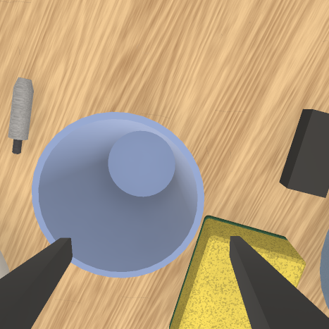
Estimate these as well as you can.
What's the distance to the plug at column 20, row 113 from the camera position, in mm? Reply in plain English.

Somewhere near 209mm.

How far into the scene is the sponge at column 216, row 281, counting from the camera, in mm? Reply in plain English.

195mm or so.

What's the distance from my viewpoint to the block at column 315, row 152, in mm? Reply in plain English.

198mm.

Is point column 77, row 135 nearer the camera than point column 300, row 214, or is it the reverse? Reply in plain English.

Point column 77, row 135.

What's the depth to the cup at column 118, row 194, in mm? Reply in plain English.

Approximately 216mm.

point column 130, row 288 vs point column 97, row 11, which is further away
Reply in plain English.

Point column 130, row 288 lies farther out.

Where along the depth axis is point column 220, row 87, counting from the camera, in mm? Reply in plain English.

It's about 210mm away.

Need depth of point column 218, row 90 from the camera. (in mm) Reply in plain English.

About 211mm.

